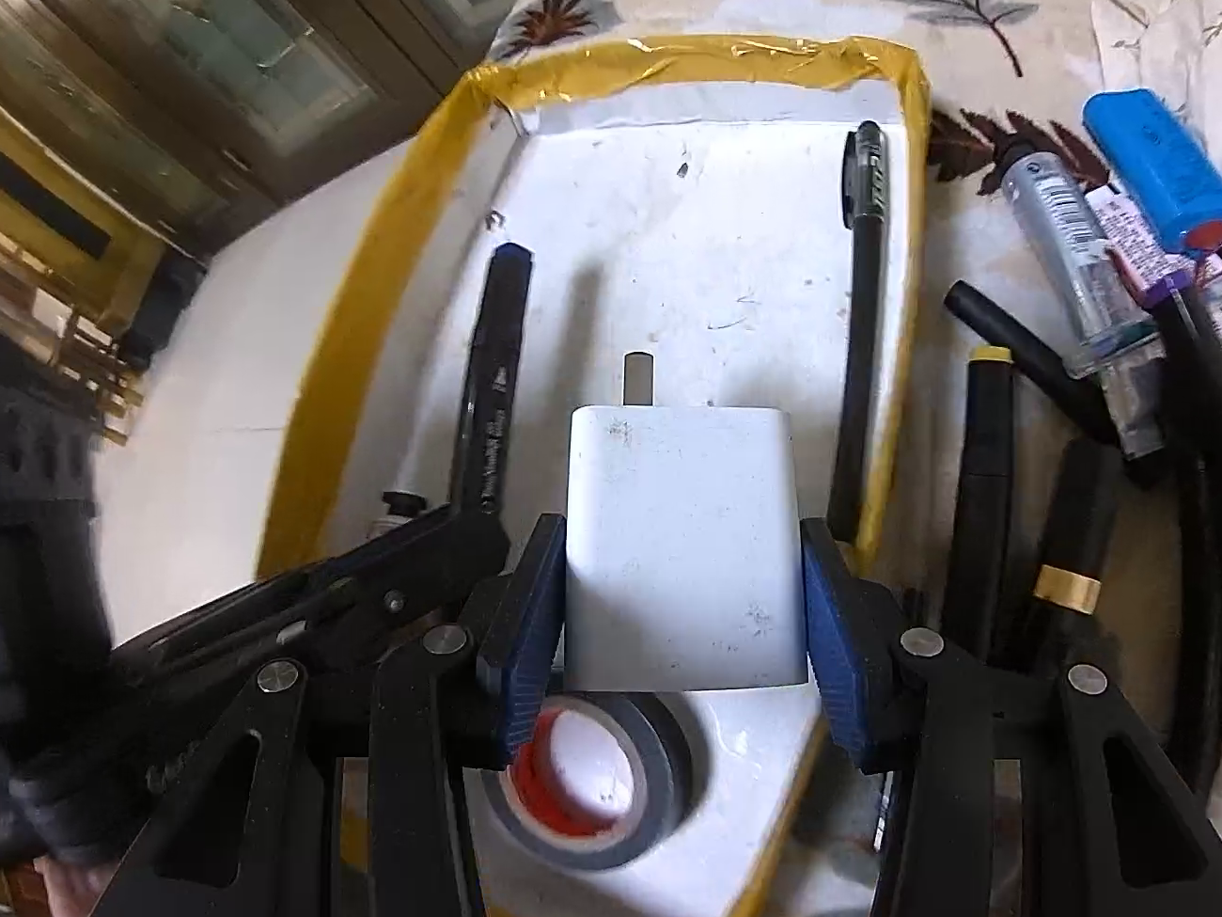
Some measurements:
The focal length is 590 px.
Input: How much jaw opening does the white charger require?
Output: 4.3 centimetres
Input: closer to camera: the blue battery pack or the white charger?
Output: The white charger
